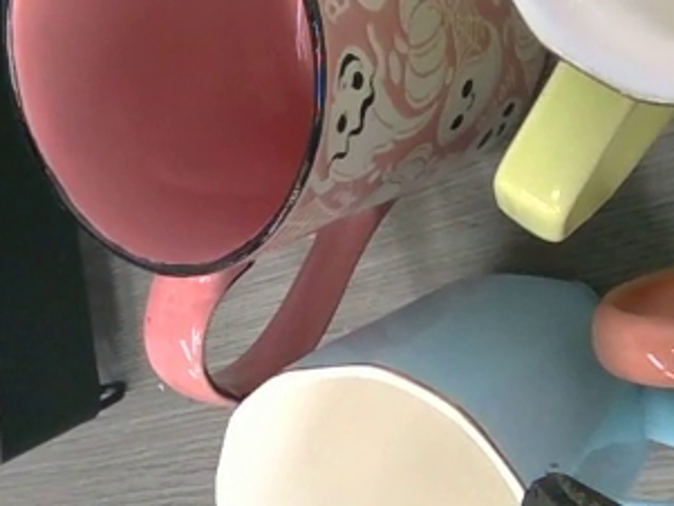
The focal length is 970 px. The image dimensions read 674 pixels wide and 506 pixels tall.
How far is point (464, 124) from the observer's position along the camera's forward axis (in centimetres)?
23.9

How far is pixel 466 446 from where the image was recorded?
19.9 cm

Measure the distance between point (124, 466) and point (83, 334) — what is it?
0.079m

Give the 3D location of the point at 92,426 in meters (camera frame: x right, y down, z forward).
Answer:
(-0.110, 0.077, 0.421)

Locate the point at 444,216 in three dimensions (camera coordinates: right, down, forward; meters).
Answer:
(0.032, -0.011, 0.305)

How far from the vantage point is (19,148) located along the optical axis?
0.333 m

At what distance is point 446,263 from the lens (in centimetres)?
30.9

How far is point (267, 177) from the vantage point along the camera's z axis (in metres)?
0.248

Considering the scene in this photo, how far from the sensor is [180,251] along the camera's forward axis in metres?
0.213

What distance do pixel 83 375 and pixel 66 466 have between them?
90 mm

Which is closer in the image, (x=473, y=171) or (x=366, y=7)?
(x=366, y=7)

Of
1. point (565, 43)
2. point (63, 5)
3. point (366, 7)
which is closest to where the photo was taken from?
point (565, 43)

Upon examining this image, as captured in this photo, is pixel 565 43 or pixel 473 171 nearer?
pixel 565 43

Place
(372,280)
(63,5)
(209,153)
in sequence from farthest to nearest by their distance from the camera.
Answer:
(372,280) → (209,153) → (63,5)

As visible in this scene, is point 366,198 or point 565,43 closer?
point 565,43

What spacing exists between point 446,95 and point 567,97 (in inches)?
2.00

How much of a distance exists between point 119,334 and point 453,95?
21.6 centimetres

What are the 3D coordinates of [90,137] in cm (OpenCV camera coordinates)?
(-5.8, -2.7, 22.7)

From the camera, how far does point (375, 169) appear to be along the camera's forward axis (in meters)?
0.209

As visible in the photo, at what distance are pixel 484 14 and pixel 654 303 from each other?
7.7 cm

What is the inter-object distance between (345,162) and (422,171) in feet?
0.155

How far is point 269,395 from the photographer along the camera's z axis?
21.0cm

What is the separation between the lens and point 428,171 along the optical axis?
24.5 centimetres
